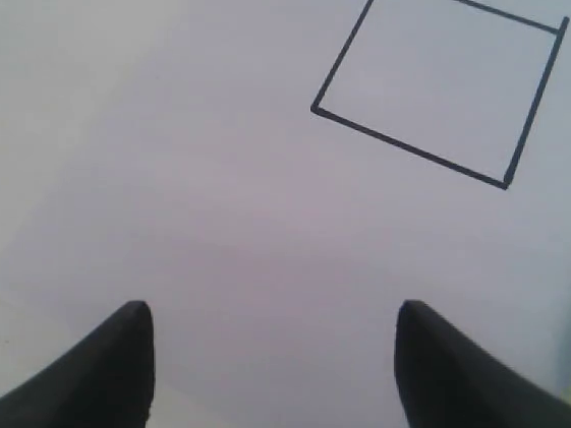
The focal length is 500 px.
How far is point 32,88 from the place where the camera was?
25.3 cm

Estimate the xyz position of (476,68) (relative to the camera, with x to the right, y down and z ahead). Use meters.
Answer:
(0.094, -0.072, 0.251)

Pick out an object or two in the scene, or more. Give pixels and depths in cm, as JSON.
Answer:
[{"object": "square", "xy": [443, 83], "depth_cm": 24.8}, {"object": "paper sheet", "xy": [250, 185], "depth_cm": 22.8}]

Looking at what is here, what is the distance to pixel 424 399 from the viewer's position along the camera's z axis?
0.10 metres

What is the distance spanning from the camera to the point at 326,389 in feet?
0.64

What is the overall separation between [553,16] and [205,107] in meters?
0.18

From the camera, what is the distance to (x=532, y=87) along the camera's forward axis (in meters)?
0.25

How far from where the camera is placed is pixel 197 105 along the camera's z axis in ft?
0.81

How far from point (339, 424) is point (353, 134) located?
0.413 ft

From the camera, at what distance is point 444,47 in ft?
0.84

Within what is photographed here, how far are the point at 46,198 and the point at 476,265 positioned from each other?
19.2 centimetres

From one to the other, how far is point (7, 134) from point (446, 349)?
23.1cm

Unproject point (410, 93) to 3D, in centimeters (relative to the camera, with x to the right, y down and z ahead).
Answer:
(6.1, -5.9, 24.7)

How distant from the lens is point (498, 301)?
20.7 cm

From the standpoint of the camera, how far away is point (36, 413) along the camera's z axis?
7.2 cm
